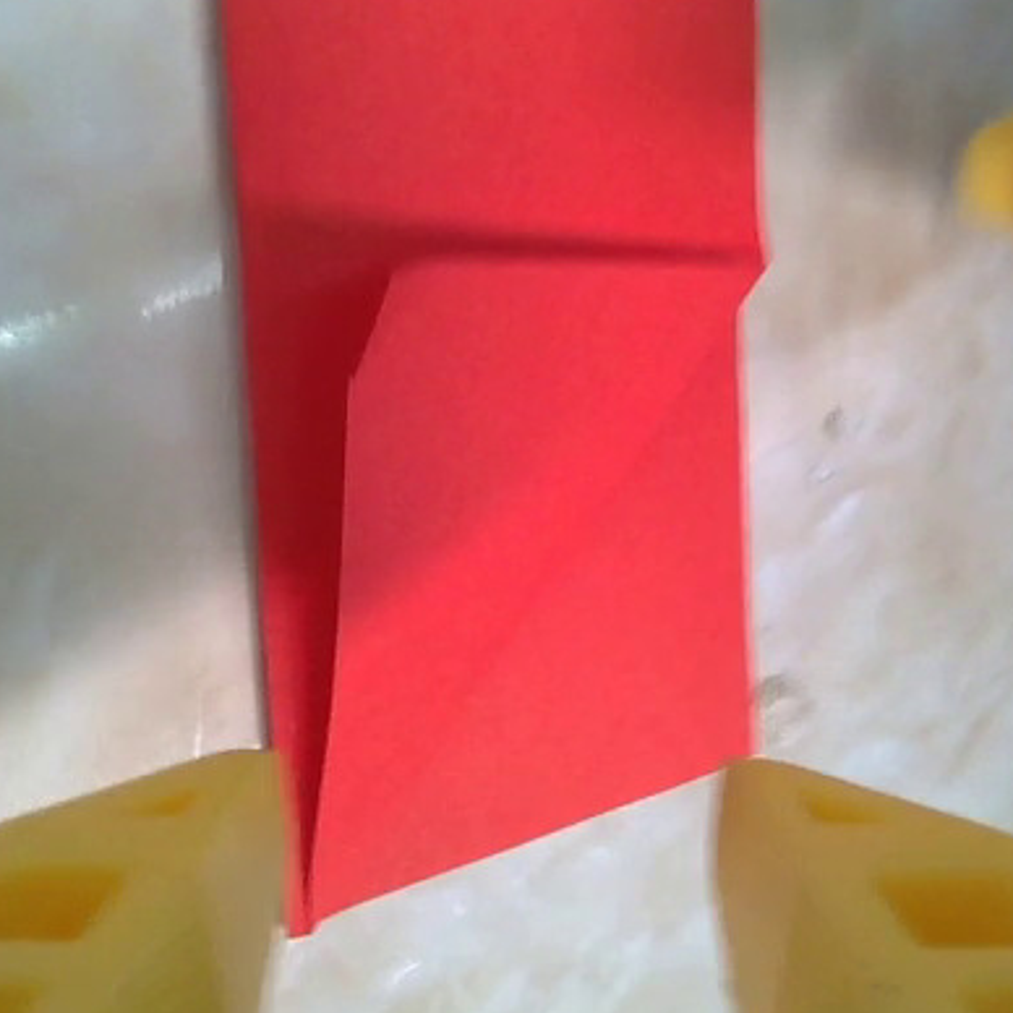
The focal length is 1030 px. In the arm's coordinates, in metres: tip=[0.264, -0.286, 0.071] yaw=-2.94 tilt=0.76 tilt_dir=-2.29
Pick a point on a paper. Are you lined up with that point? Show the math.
Paper: at (489, 22)
Going straight down, the gripper lands at: (256, 676)
Gap right in the picture: about 0.035 m
Gap up in the picture: about 0.094 m
Picture right, in the arm's axes = (cos(yaw), sin(yaw)) = (cos(-2.94), sin(-2.94)) = (-0.980, -0.200)
Picture up, in the arm's axes = (-sin(yaw), cos(yaw)) = (0.200, -0.980)
Move = gap right * picture right + gap up * picture up = 0.035 * (-0.980, -0.200) + 0.094 * (0.200, -0.980) = (-0.016, -0.099) m
Goal = tip + move = (0.264, -0.286) + (-0.016, -0.099) = (0.248, -0.385) m
Length of the move = sqrt((-0.016)^2 + (-0.099)^2) = 0.100 m
Lined up (within 0.02 m)? 0.100 >= 0.02, so no
